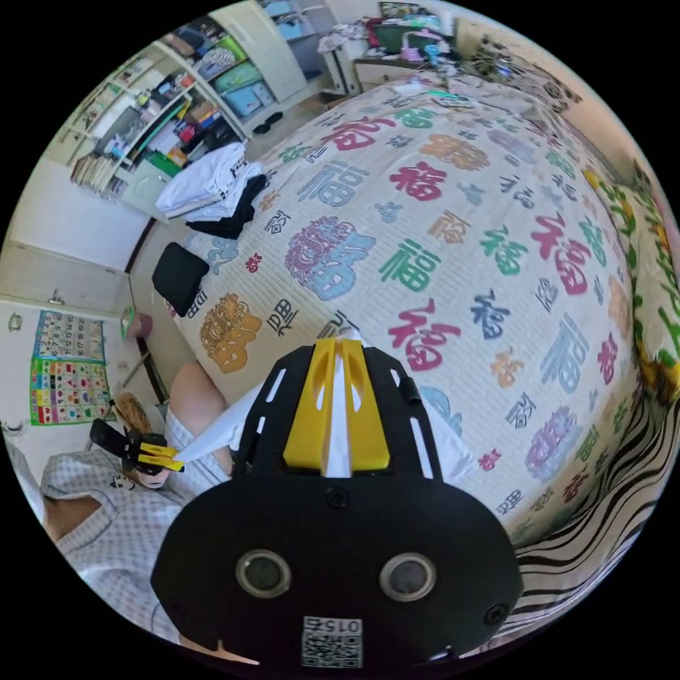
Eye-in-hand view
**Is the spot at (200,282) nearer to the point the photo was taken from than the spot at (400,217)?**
No

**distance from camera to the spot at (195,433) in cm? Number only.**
38.2

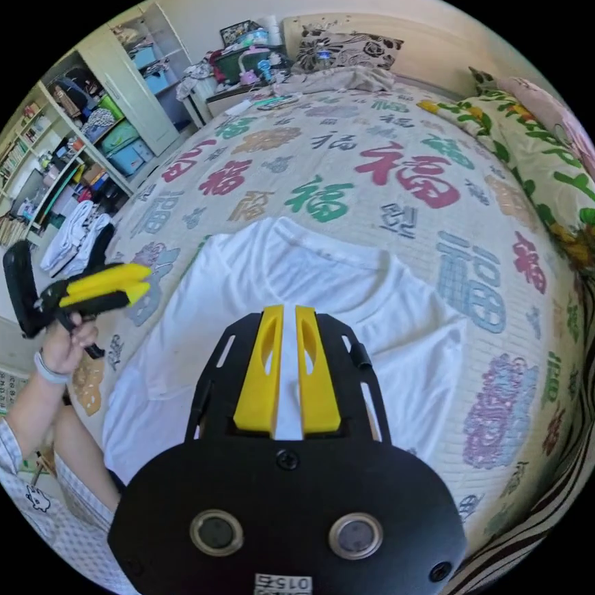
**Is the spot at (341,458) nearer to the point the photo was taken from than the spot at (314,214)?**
Yes

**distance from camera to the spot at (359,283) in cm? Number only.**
23.2

